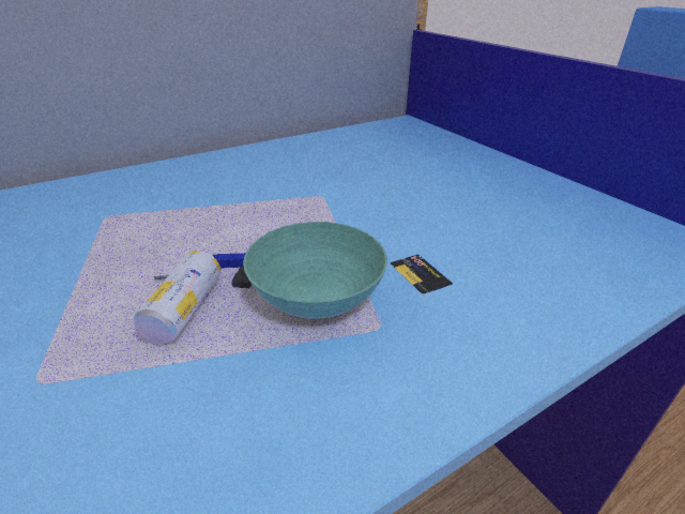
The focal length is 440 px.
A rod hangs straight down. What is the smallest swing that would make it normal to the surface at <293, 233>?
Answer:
70°
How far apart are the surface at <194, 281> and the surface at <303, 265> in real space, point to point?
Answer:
15.8 centimeters
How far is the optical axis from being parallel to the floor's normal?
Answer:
56°
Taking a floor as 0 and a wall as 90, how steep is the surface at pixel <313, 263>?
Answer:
40°
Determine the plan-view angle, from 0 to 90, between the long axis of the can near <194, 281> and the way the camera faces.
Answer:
10°
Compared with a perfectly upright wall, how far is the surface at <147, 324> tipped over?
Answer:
0°
